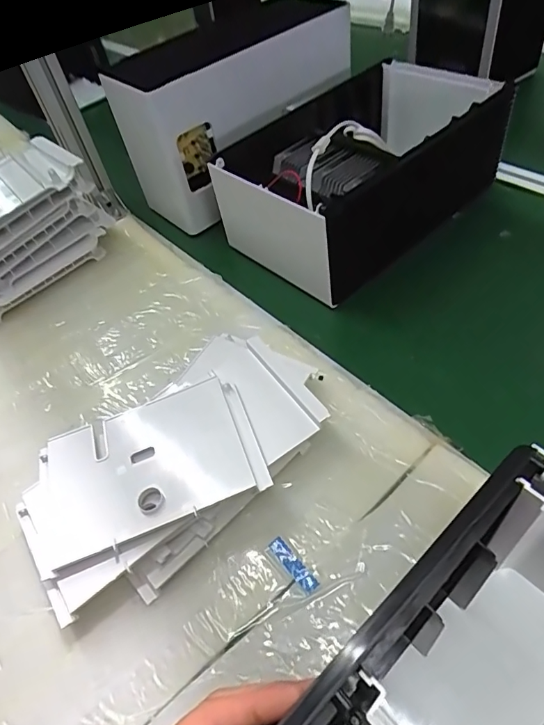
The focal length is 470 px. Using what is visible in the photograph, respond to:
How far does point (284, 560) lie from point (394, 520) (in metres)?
0.10

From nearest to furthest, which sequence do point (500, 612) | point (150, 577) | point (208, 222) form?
point (500, 612) → point (150, 577) → point (208, 222)

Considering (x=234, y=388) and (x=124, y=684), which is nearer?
(x=124, y=684)

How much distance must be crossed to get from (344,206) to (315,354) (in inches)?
6.08

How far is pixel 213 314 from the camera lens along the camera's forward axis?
55.2 cm

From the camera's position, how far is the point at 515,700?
315 millimetres

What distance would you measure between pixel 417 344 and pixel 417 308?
0.04 meters

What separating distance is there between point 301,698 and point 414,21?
1085 millimetres

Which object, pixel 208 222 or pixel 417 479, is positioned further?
pixel 208 222

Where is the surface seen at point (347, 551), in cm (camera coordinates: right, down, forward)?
(6.0, 15.1, 37.2)

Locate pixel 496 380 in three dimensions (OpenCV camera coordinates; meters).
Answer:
(0.271, 0.022, 0.563)

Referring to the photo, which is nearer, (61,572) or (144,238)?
(61,572)

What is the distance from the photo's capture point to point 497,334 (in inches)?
22.14

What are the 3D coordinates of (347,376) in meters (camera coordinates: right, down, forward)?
(0.078, 0.014, 0.479)

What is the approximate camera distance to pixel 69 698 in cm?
34.5

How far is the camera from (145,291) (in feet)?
2.03

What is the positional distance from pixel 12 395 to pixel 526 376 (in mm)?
614

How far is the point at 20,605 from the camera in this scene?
39.1 centimetres

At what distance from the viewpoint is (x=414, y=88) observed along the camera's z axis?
0.69m

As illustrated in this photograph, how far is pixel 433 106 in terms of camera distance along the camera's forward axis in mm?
702

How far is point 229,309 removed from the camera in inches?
21.90

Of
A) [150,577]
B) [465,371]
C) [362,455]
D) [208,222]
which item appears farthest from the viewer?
[208,222]

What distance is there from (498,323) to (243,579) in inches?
16.35
